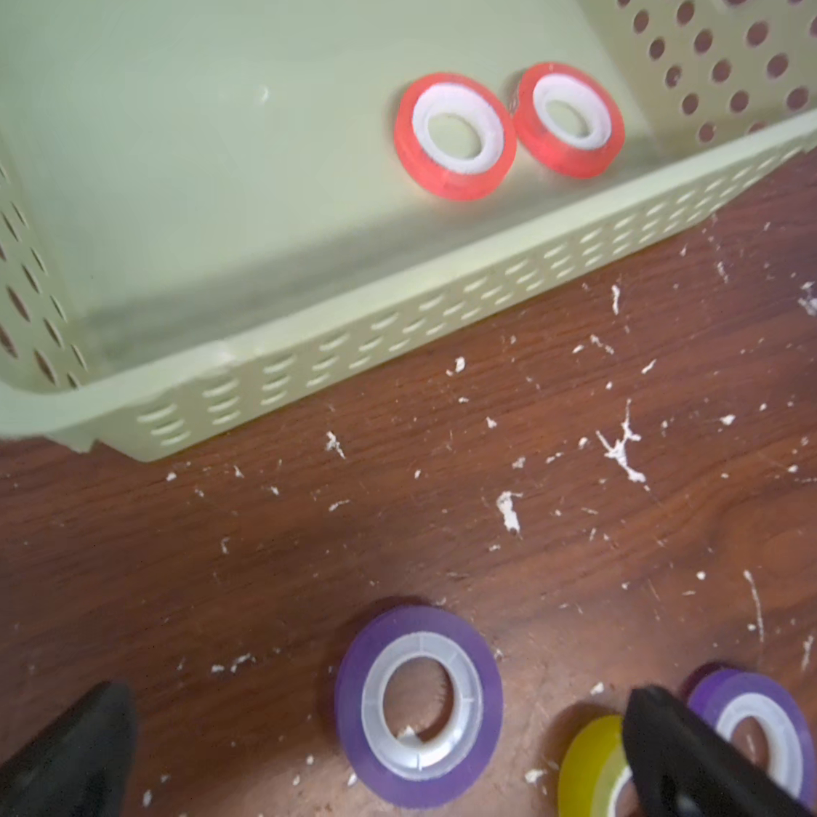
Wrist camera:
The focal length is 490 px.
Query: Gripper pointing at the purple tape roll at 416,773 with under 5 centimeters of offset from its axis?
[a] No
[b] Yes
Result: a
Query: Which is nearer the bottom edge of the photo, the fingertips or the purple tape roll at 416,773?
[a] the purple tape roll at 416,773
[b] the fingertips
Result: a
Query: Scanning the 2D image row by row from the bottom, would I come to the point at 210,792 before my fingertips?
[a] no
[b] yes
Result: b
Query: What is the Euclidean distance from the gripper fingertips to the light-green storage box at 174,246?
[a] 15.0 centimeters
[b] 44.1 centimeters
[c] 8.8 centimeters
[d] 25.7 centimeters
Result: a
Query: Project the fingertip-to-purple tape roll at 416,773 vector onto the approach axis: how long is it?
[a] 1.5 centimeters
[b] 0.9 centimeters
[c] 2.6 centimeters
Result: c
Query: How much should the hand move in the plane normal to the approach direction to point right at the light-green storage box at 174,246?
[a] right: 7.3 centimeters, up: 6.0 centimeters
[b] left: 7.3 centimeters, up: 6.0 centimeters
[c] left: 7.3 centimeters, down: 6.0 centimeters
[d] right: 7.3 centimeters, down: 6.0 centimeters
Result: b
